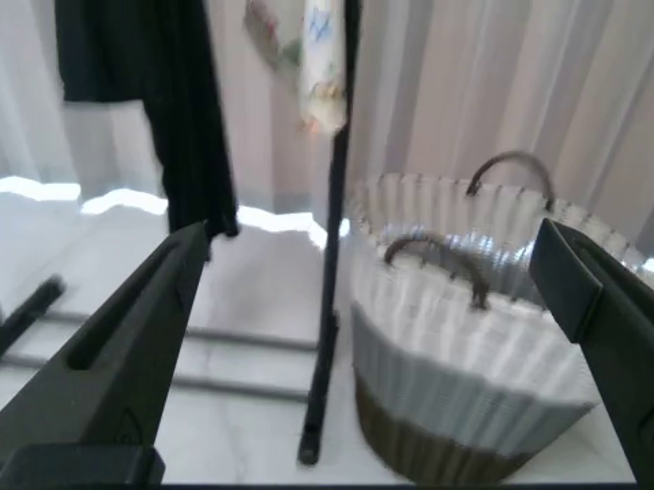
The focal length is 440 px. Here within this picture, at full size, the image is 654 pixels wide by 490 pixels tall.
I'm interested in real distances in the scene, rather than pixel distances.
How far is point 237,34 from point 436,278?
1.032m

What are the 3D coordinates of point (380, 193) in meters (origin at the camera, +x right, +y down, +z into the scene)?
(0.105, -0.097, 0.844)

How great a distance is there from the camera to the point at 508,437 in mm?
645

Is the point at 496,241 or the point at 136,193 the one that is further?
the point at 136,193

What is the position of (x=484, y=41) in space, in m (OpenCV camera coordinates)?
(0.443, -0.572, 1.219)

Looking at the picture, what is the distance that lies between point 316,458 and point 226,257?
686 mm

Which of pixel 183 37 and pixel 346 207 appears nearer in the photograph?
pixel 183 37

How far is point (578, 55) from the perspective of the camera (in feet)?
3.863

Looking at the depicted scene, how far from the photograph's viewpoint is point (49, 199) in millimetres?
1486

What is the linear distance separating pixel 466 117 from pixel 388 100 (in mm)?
243

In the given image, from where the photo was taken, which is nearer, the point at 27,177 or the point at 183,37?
the point at 183,37

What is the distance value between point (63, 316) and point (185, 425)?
0.444 metres

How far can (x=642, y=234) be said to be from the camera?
4.574ft

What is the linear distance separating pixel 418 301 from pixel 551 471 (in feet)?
1.694

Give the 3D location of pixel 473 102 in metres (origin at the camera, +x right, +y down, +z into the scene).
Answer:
(0.440, -0.426, 1.305)

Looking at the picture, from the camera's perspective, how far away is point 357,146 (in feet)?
4.673

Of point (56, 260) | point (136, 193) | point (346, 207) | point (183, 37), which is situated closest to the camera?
point (183, 37)

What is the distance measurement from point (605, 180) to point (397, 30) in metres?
0.782

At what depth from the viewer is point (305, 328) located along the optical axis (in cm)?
110.5

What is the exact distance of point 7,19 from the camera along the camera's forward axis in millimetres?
1296

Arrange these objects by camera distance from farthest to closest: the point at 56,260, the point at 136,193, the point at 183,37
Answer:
the point at 136,193 → the point at 56,260 → the point at 183,37

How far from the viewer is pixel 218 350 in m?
1.018

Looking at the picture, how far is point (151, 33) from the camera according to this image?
0.549 metres
